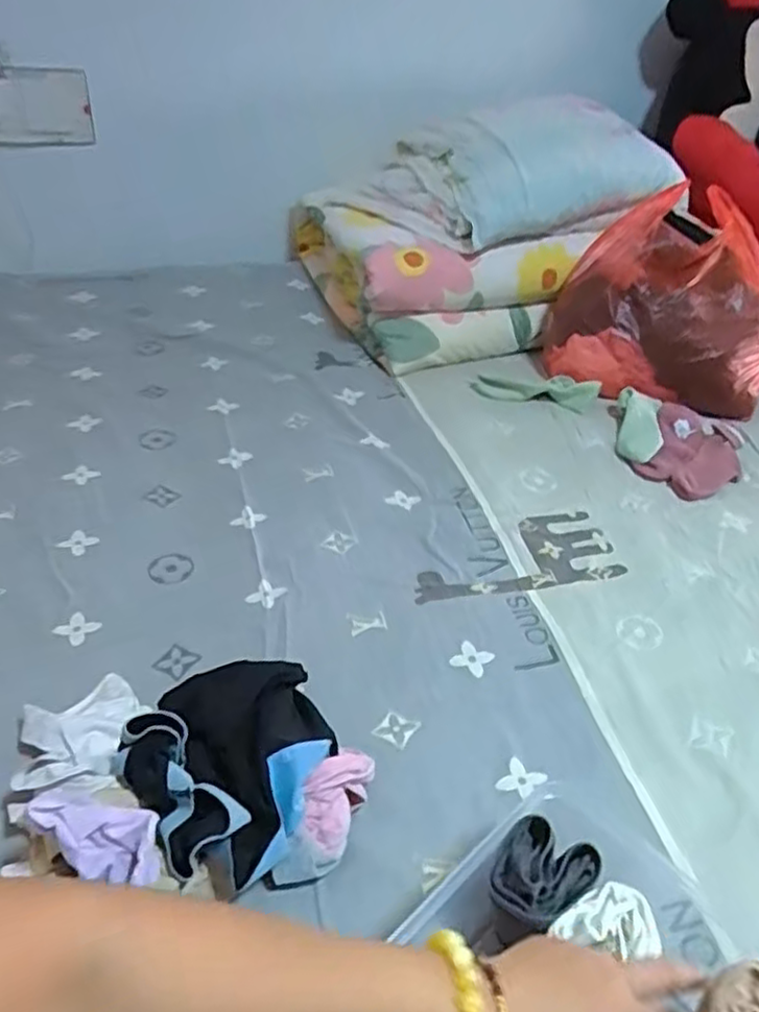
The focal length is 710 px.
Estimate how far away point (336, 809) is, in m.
0.60
